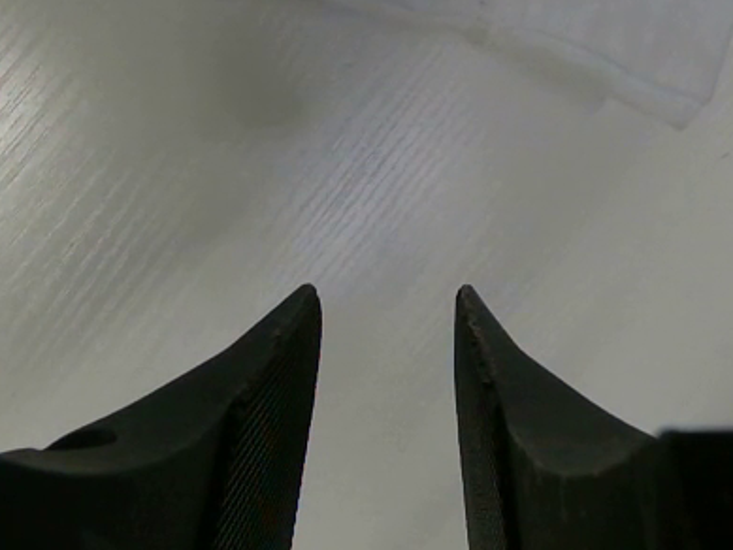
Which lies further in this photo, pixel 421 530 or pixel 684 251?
pixel 421 530

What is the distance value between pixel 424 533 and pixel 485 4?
0.18 m

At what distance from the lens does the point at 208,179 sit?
7.25 inches

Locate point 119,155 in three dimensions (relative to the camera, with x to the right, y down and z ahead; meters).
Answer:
(-0.058, -0.028, 0.175)

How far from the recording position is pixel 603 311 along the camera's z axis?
24.4 cm

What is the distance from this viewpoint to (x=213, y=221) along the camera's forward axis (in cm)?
19.0

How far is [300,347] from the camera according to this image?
123mm

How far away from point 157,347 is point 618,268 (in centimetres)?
14.3

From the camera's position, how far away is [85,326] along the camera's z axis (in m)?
0.20

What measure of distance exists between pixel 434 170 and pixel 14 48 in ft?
0.34

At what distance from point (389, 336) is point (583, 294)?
0.218 feet

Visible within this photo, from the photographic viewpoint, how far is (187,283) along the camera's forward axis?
0.20m

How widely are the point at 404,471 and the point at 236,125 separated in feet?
0.43

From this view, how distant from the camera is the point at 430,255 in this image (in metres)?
0.21

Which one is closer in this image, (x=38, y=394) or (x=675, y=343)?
(x=38, y=394)

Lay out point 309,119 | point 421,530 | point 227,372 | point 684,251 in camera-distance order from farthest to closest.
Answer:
point 421,530 → point 684,251 → point 309,119 → point 227,372

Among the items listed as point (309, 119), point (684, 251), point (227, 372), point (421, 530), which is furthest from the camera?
point (421, 530)

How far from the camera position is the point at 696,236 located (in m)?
0.24

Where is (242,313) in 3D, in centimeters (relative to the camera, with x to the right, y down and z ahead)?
(-3.3, 1.0, 20.5)

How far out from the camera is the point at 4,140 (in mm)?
167

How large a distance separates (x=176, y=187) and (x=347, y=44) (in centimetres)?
5.4

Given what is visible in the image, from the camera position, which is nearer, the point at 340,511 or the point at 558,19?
the point at 558,19

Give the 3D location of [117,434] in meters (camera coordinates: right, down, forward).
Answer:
(-0.026, 0.016, 0.080)
